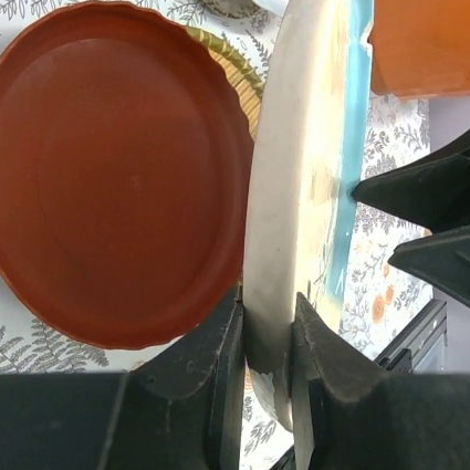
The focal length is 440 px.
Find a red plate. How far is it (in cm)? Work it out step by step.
Pixel: (111, 147)
Endpoints: (92, 343), (124, 4)
Size in the image = sqrt((124 - 92)^2 + (343 - 4)^2) = 341 px
True size ≈ 16.0 cm
Depth = focal length * true size / size in the image = 440 * 16.0 / 341 = 20.6 cm
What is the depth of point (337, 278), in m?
0.26
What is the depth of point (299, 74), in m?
0.11
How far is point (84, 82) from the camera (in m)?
0.21
